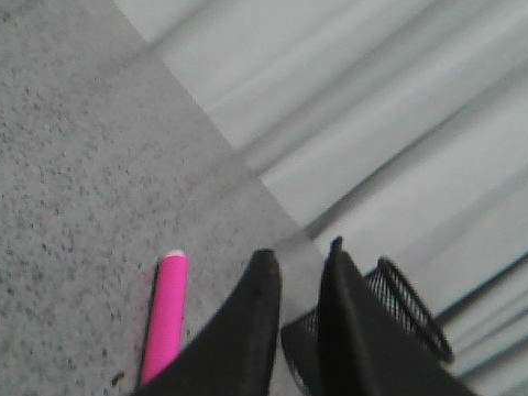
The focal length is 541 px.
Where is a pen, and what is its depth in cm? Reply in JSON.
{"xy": [166, 317], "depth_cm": 27.1}
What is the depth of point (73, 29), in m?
0.437
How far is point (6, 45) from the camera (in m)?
0.329
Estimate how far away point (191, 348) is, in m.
0.076
